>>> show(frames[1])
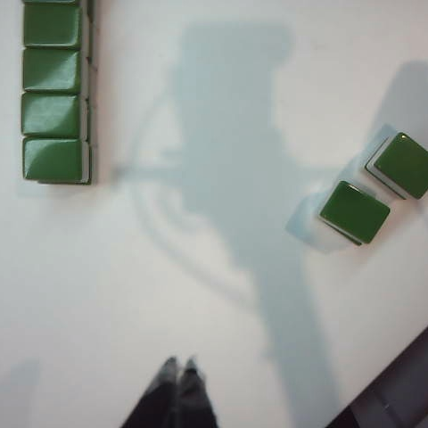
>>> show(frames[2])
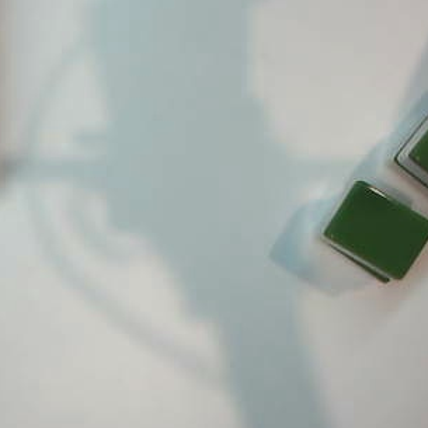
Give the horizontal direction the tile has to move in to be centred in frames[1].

left

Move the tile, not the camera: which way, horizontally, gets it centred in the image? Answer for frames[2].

left

